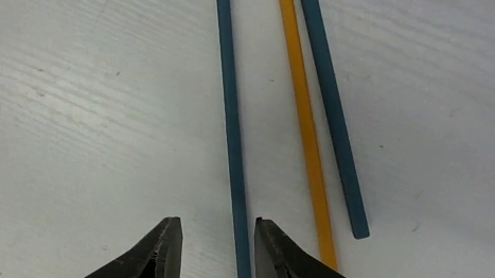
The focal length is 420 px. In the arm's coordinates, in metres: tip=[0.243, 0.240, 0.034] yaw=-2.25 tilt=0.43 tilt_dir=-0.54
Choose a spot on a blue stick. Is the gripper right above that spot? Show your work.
Blue stick: pixel (234, 146)
Going straight down, the gripper lands at: (221, 189)
Offset right in the image ≈ 0.005 m
Offset up in the image ≈ 0.019 m
Image right, in the arm's axes = (cos(yaw), sin(yaw)) = (cos(-2.25), sin(-2.25)) = (-0.628, -0.778)
Image up, in the arm's axes = (-sin(yaw), cos(yaw)) = (0.778, -0.628)
Move = offset right · image right + offset up · image up = 0.005 · (-0.628, -0.778) + 0.019 · (0.778, -0.628) = (0.012, -0.016) m
Goal = tip + move = (0.243, 0.240) + (0.012, -0.016) = (0.255, 0.224) m
Length of the move = √(0.012² + (-0.016)²) = 0.02000 m
Lined up (within 0.02 m)? 0.02000 ≥ 0.02, so no
